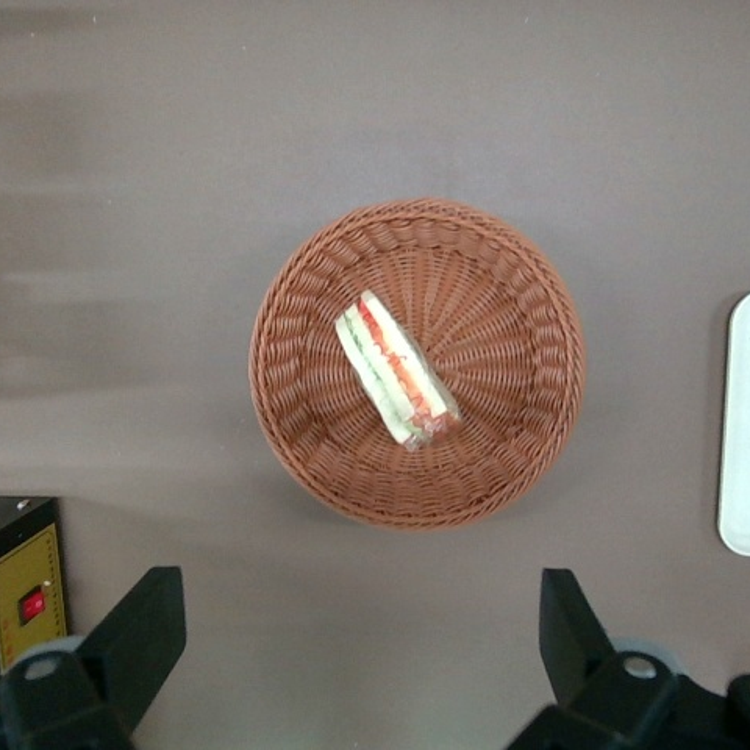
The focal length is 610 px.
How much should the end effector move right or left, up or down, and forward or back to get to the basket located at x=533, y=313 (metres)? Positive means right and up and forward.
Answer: +0.124, +0.051, +0.395
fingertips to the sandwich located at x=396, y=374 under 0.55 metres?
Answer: yes
